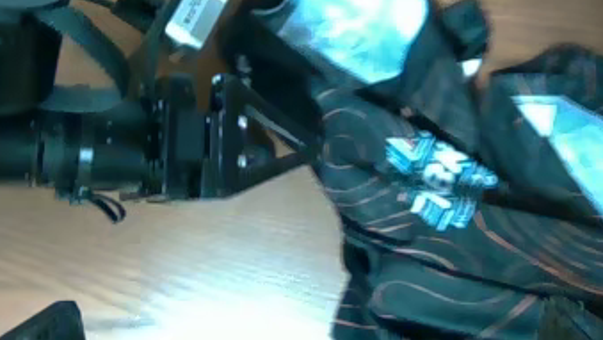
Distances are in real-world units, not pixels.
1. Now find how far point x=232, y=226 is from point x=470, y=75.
19.7 centimetres.
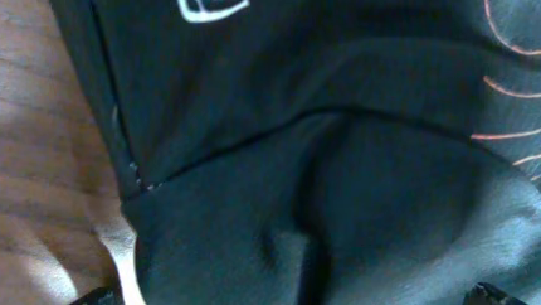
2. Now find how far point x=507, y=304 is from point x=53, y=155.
9.7 centimetres.
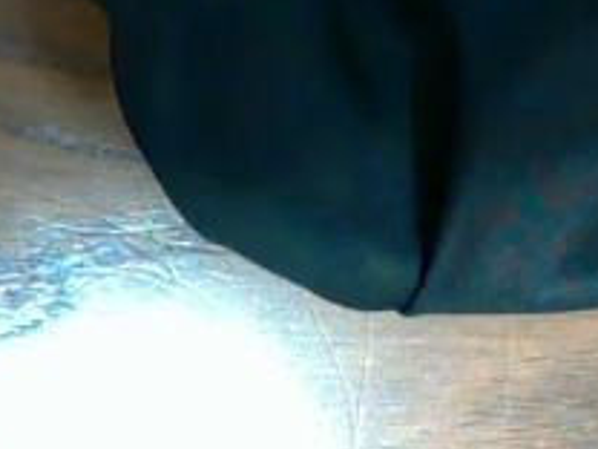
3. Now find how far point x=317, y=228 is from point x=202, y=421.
3.9 centimetres.
